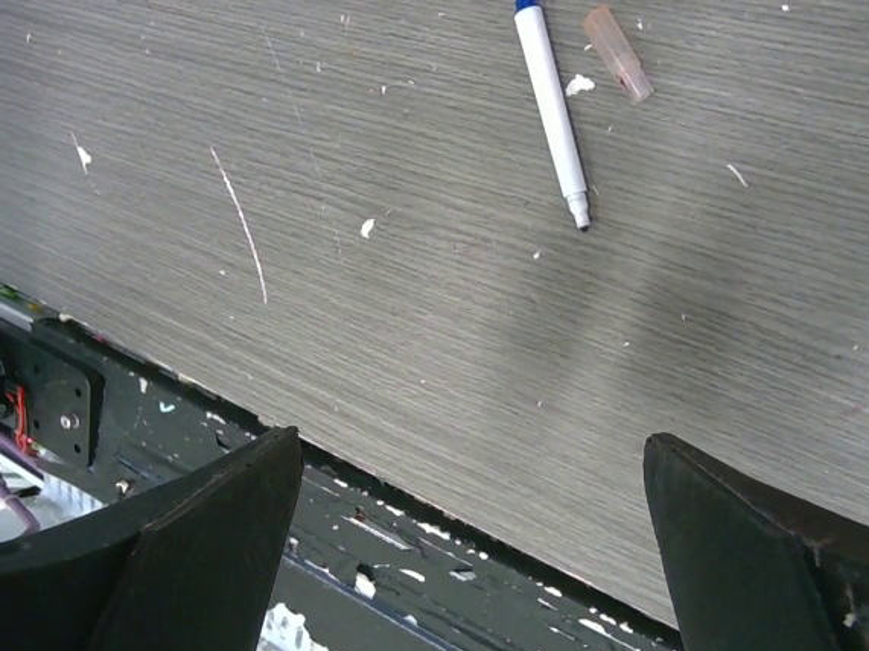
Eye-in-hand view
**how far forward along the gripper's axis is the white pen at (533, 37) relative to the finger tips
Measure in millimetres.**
145 millimetres

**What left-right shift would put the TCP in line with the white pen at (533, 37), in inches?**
right by 0.8 inches

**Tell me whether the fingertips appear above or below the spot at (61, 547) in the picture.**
above

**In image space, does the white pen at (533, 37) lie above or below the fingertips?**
above

